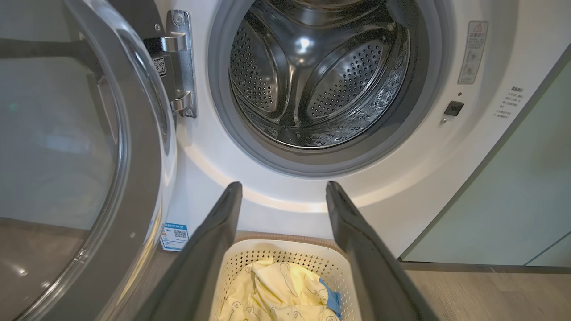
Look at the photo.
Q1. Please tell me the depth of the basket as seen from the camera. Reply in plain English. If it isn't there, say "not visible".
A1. It's 49.8 cm away.

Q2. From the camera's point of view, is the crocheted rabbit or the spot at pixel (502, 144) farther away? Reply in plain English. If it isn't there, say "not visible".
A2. not visible

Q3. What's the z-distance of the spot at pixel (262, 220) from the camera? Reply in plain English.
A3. The camera is 45.2 cm from the spot at pixel (262, 220).

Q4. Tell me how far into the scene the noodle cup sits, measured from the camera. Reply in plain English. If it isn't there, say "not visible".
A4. not visible

